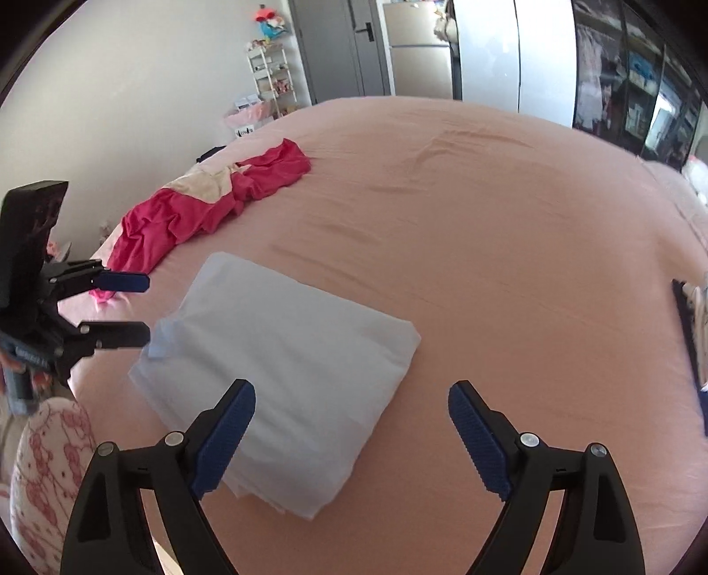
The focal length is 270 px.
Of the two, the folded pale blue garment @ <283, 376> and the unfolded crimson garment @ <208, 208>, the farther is the unfolded crimson garment.
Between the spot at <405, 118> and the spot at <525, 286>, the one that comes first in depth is the spot at <525, 286>.
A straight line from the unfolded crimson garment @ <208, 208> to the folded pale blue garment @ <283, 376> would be 31.7 centimetres long.
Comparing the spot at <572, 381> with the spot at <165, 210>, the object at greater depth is the spot at <165, 210>.
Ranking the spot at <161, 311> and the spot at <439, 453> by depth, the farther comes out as the spot at <161, 311>.
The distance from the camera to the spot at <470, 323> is 21.5 centimetres.
